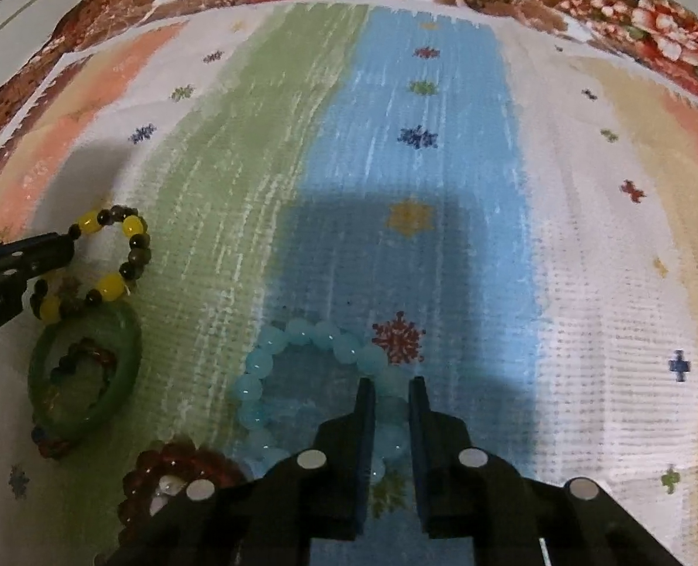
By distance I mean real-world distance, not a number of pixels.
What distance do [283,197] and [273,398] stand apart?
0.097 meters

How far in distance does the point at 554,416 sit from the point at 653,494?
0.069 meters

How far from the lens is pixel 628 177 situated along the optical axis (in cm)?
17.5

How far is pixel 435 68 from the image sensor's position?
0.229 meters

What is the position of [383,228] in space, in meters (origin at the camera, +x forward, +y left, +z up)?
(0.162, -0.016, 0.025)

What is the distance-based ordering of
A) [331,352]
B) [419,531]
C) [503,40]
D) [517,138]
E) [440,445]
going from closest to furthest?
[440,445] < [419,531] < [331,352] < [517,138] < [503,40]

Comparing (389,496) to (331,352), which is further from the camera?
(331,352)

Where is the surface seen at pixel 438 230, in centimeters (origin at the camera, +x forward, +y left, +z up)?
(16.0, -4.1, 2.5)

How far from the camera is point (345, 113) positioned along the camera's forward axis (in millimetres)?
204

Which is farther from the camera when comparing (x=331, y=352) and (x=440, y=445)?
(x=331, y=352)

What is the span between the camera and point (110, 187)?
0.634 feet

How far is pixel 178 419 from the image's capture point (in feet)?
0.421

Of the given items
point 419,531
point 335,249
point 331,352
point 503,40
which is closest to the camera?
point 419,531

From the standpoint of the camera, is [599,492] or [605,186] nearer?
[599,492]

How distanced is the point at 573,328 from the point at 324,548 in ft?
0.443

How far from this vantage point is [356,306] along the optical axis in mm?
145

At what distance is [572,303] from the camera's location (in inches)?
5.43

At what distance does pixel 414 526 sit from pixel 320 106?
0.746ft

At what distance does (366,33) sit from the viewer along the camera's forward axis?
0.855ft

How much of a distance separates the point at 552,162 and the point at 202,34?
36.2 centimetres

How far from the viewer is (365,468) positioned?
8.0 cm

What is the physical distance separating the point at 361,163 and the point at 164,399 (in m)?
0.148

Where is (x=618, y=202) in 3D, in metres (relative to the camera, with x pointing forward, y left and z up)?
(0.165, -0.156, 0.051)
